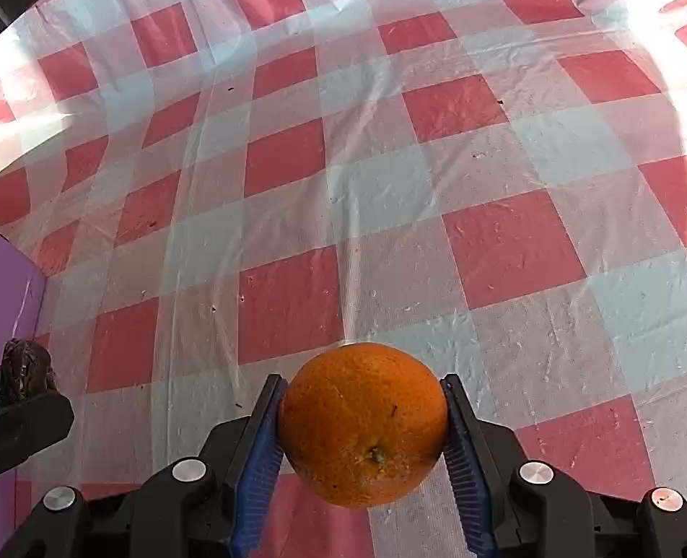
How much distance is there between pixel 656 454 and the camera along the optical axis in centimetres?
12.8

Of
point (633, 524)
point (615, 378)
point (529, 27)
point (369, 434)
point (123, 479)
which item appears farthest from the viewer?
point (529, 27)

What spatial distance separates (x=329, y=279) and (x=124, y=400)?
133 millimetres

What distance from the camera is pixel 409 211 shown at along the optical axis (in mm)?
221

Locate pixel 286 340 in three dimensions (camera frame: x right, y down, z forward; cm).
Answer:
(-2.7, 2.9, 20.6)

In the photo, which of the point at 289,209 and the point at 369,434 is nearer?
the point at 369,434

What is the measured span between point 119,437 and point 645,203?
29.7 centimetres

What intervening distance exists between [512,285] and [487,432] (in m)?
0.107

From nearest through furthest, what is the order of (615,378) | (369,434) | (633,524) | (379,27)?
(633,524) → (369,434) → (615,378) → (379,27)

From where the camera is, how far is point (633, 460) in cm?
13.1

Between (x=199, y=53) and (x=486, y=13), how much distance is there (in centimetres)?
26.0

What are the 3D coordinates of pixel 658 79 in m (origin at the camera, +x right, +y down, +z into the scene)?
(0.204, -0.131, 0.215)

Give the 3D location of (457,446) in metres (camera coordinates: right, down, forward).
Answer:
(0.025, 0.036, 0.089)

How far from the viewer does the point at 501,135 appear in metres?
0.229

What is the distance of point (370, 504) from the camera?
96 millimetres

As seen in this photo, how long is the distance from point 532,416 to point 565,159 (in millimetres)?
135

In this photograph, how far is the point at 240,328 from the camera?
0.218m

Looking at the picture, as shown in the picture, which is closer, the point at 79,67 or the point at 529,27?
the point at 529,27

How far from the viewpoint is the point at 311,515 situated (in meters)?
0.161

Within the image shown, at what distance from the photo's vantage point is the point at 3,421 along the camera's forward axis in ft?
0.332

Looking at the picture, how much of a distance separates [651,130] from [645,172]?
3.7 cm

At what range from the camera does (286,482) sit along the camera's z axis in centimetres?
17.1
